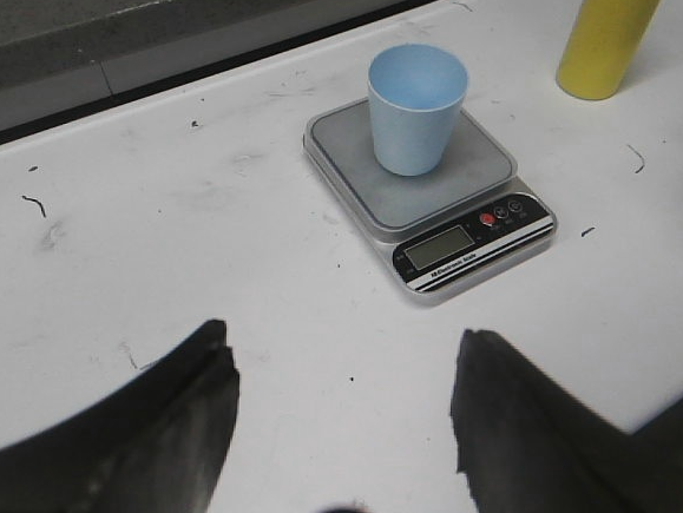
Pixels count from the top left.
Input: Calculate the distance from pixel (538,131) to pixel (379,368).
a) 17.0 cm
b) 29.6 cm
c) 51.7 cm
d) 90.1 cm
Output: b
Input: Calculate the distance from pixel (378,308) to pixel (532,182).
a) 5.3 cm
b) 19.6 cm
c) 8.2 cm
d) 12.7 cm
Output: b
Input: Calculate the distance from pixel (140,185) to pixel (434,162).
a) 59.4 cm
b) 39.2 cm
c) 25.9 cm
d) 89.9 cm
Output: c
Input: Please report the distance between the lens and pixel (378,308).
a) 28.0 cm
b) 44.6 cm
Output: b
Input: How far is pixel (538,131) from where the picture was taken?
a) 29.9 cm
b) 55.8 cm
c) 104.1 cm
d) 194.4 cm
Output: b
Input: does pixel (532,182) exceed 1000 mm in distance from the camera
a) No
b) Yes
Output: a
